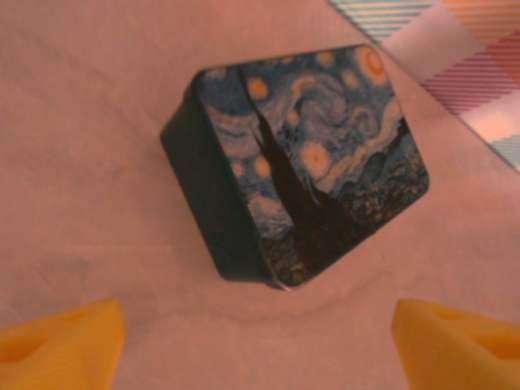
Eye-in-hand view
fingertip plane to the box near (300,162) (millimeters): 112
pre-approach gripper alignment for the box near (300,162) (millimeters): right by 27, up by 7
